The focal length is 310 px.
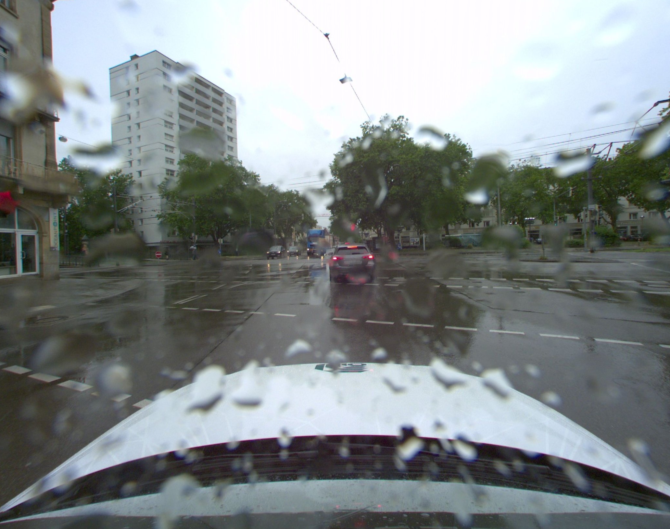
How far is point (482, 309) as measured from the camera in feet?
21.8

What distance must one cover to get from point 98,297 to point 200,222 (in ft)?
170

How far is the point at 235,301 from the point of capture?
8.89 metres

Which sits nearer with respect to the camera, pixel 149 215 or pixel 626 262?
pixel 626 262

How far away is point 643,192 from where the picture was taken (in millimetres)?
51965

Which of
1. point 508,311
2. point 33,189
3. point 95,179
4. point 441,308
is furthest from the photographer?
point 95,179

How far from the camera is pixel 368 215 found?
64.7 metres

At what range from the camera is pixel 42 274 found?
1602 cm

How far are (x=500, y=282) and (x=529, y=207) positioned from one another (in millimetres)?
57425

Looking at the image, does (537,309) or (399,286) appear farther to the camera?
(399,286)

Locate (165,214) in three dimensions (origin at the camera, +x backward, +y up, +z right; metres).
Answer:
(-57.28, 9.05, -30.92)

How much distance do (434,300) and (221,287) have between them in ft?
26.8

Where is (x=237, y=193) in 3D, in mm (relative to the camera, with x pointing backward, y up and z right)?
(-62993, 14333, -19624)

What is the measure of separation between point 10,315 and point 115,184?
233 feet

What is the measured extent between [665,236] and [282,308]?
44.6 metres

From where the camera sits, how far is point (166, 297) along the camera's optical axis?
1206 inches

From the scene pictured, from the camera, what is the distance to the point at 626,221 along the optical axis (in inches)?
2941

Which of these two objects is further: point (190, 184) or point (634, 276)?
point (190, 184)

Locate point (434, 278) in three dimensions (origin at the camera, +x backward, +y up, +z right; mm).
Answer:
(-11862, -488, 3737)

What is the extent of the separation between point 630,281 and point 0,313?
1763 cm

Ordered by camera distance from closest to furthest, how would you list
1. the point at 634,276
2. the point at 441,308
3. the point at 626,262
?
the point at 441,308 < the point at 634,276 < the point at 626,262

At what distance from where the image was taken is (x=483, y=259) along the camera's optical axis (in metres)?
19.6

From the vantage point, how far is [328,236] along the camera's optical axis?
1116 cm
